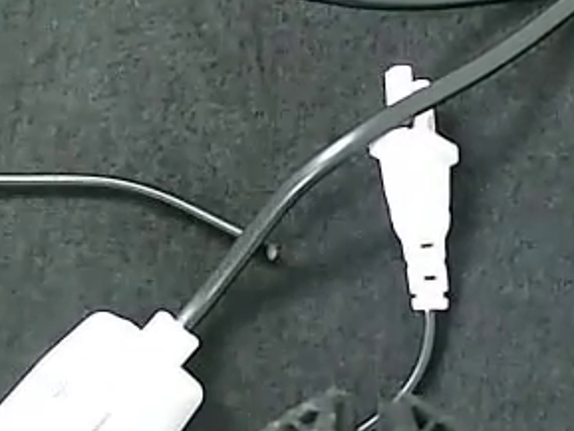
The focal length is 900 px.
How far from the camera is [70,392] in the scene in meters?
0.194

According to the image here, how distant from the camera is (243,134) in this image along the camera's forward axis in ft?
0.738

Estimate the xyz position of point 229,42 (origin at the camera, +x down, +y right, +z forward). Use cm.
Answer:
(-4.3, -1.4, 23.4)

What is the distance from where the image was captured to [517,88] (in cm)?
20.9

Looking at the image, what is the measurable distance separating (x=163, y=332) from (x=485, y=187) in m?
0.078

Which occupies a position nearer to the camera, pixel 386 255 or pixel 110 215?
pixel 386 255

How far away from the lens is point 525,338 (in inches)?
7.46

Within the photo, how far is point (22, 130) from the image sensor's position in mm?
243

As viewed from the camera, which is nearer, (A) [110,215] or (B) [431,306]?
(B) [431,306]

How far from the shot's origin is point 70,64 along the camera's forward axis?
0.805 ft

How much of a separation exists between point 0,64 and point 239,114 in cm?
6.7

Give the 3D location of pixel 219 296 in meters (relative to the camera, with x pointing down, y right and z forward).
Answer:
(0.018, -0.015, 0.205)

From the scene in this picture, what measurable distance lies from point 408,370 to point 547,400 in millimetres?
31

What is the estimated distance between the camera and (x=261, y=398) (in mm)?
202

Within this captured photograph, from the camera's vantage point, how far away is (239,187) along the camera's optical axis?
0.724ft

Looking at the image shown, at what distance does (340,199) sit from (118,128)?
0.061m

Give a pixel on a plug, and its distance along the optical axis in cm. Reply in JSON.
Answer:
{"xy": [422, 207], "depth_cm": 19.3}
